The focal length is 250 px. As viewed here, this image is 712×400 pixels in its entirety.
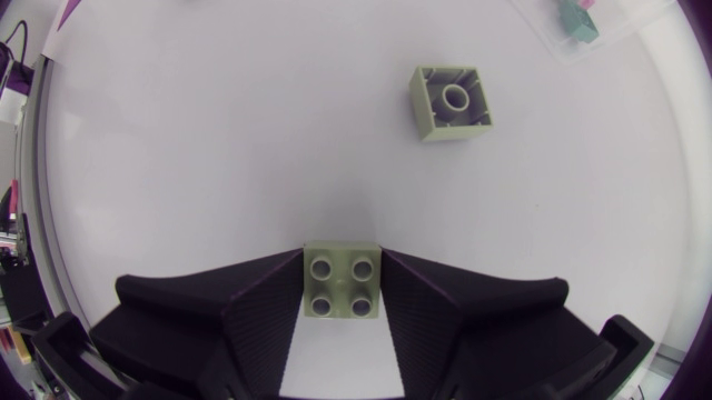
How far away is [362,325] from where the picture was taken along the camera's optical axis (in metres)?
0.115

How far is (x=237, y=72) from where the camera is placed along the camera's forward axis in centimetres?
12.5

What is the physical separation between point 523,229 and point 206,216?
0.575ft

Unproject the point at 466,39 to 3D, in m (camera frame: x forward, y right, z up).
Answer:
(0.126, 0.076, 0.093)

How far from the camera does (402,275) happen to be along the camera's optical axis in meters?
0.093

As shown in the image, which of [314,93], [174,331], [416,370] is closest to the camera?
[174,331]

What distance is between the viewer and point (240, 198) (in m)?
0.119

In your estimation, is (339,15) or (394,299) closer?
(394,299)

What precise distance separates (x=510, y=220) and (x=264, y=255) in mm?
132

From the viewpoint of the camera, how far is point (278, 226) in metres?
0.118

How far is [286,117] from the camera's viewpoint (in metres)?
0.122

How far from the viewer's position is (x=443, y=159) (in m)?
0.121

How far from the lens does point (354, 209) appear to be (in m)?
0.119

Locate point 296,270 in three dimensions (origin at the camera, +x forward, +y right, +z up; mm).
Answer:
(110, -23, -38)

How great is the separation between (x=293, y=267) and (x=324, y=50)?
113 millimetres

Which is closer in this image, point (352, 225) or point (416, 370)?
point (416, 370)

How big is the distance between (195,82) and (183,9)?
0.282 feet

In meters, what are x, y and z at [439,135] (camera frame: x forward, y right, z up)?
(0.105, 0.042, 0.023)

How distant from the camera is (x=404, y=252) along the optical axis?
11.7cm

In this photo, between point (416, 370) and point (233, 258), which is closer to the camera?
point (416, 370)

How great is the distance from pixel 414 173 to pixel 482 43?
0.101 m

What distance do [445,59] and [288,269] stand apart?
0.451ft

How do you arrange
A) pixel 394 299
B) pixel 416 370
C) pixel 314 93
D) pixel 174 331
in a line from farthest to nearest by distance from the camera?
pixel 314 93 > pixel 394 299 > pixel 416 370 > pixel 174 331
